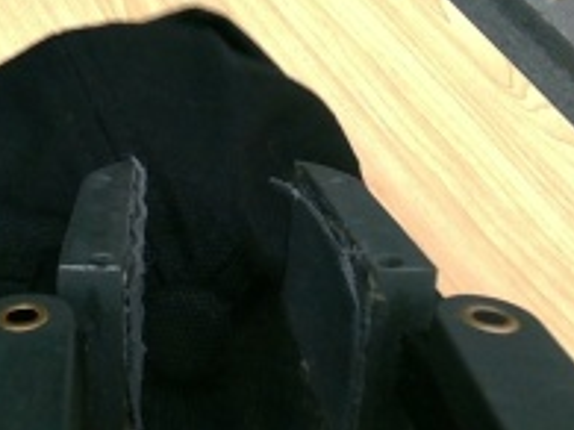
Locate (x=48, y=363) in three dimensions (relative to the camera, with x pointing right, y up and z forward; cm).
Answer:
(-2.3, -1.5, 6.0)

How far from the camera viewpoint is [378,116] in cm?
47.5

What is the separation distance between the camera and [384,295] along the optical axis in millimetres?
76

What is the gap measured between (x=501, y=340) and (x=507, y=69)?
0.49 meters

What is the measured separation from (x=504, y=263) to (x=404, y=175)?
8.3cm

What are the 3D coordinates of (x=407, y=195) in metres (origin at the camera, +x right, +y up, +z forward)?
(0.078, 0.014, 0.451)

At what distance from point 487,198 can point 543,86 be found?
1035 millimetres

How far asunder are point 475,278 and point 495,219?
0.05 meters

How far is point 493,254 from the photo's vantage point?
17.69 inches

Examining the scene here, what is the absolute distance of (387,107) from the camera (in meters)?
0.48

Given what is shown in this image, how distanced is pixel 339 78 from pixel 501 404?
435 millimetres

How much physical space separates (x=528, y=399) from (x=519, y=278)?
1.321 ft

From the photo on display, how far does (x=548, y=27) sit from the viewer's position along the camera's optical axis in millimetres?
1462

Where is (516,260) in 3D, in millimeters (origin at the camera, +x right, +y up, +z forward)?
(144, -28, 452)

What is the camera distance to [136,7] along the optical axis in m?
0.46

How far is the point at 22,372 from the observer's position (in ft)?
0.19

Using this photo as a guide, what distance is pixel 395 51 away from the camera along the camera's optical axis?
50.6 centimetres

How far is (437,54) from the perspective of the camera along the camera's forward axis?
51.5 centimetres
